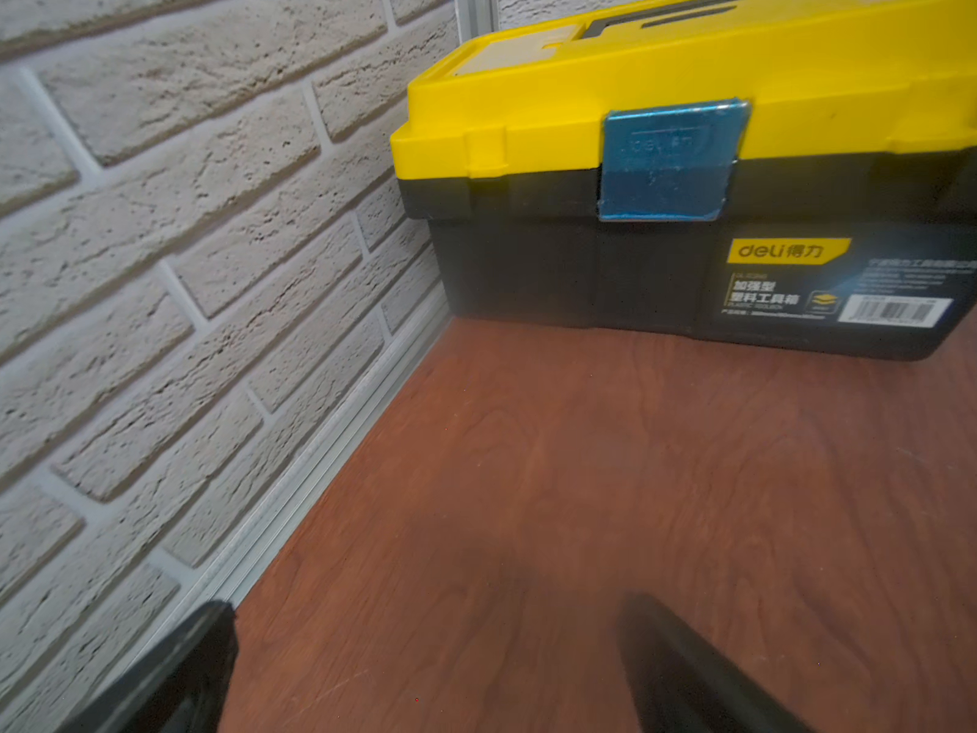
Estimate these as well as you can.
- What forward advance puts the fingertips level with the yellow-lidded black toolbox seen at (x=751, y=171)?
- 0.177 metres.
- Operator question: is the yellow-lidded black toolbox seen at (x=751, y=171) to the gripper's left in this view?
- No.
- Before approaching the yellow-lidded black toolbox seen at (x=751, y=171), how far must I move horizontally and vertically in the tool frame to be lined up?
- Right: 0.169 metres; up: 0.081 metres.
